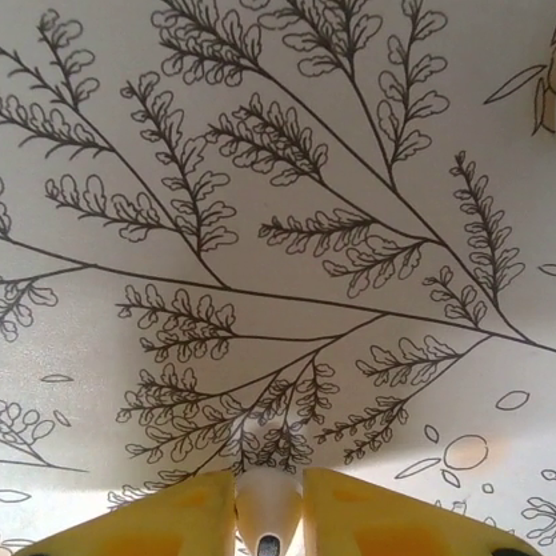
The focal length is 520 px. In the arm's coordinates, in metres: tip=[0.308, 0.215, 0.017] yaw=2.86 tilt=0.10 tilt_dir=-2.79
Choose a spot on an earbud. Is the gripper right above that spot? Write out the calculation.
Earbud: at (268, 510)
Where the gripper would land: (269, 493)
Error right in the image ≈ 0.000 m
Error up in the image ≈ -0.002 m
Image right, in the arm's axes = (cos(yaw), sin(yaw)) = (cos(2.86), sin(2.86)) = (-0.961, 0.278)
Image up, in the arm's axes = (-sin(yaw), cos(yaw)) = (-0.278, -0.961)
Move = error right × image right + error up × image up = 0.000 × (-0.961, 0.278) + (-0.002) × (-0.278, -0.961) = (0.001, 0.002) m
New position = tip + move = (0.308, 0.215) + (0.001, 0.002) = (0.309, 0.217) m
Length of the move = √(0.001² + 0.002²) = 0.002 m
Lined up (within 0.02 m)? 0.002 < 0.02, so yes
